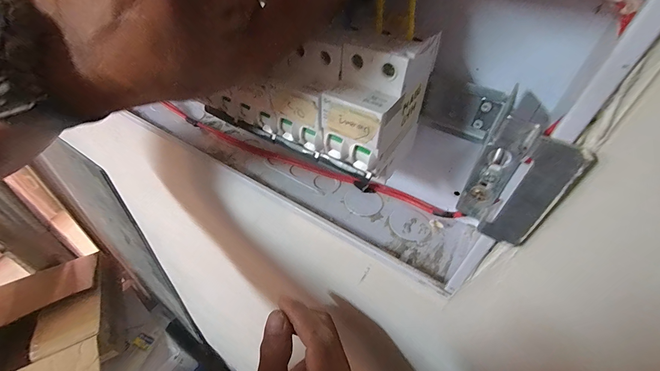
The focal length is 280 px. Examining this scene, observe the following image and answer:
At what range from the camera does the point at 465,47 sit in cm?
17.0

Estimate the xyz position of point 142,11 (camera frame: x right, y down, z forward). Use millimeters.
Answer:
(-64, -59, 97)

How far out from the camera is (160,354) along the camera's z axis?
1.040 meters

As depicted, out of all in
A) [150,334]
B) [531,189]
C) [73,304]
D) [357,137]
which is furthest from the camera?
[150,334]

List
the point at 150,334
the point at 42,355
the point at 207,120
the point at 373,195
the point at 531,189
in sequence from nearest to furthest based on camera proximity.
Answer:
the point at 531,189 < the point at 373,195 < the point at 207,120 < the point at 42,355 < the point at 150,334

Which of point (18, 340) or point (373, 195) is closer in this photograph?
point (373, 195)

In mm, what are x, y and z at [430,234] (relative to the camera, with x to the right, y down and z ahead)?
(80, 39, 227)

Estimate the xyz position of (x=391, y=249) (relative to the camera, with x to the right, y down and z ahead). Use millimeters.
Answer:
(47, 49, 215)

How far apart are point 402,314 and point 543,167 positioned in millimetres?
211

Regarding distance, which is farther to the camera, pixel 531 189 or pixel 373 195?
pixel 373 195

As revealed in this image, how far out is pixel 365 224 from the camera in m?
0.233

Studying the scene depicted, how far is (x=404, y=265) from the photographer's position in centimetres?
19.9

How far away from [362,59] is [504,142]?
7.8cm

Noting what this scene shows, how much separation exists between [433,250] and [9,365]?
1293 millimetres

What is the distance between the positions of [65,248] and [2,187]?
1.044ft

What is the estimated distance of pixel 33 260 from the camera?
109.5cm

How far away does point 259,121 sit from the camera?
19.6 cm

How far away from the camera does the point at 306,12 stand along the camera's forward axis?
0.133 m

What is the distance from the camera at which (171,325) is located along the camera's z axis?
109.5 centimetres

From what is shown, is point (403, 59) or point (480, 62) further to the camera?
point (480, 62)

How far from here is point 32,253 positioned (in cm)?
108.9

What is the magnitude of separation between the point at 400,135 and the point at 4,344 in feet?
4.474

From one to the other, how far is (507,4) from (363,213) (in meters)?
0.163
